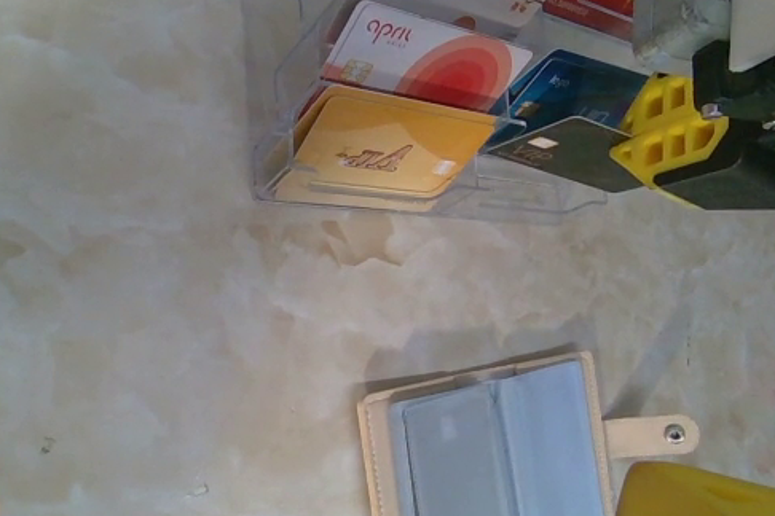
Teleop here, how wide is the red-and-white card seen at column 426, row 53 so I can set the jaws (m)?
approximately 0.031 m

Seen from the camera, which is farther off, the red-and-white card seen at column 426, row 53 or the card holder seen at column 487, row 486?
the card holder

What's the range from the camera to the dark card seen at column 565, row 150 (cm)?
approximately 28.0 cm

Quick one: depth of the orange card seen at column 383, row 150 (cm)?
approximately 25.5 cm

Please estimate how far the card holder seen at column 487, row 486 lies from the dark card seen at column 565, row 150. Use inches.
approximately 6.2 in

